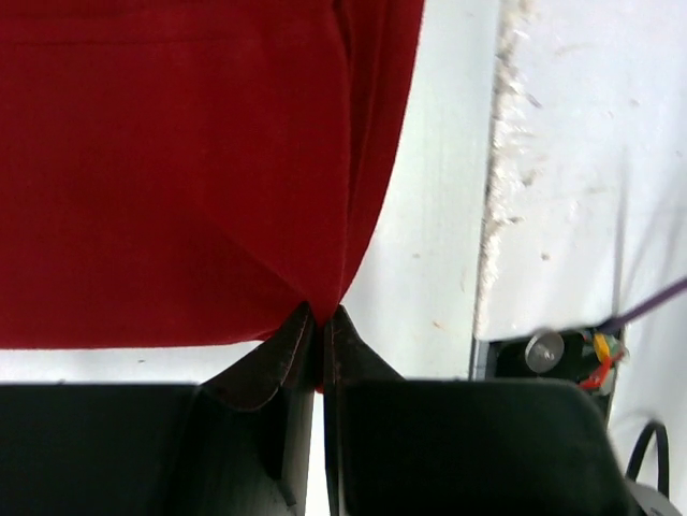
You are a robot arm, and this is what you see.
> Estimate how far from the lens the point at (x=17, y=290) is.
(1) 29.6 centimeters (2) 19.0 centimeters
2
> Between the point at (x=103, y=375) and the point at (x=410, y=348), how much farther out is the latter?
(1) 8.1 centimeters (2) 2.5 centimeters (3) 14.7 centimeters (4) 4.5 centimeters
4
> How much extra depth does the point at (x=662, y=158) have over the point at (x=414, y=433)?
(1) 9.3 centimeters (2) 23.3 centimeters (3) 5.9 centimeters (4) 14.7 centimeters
2
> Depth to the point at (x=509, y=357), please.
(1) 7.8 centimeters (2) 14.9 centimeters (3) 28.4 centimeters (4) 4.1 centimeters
3
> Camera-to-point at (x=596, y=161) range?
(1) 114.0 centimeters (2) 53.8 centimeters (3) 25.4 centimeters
3
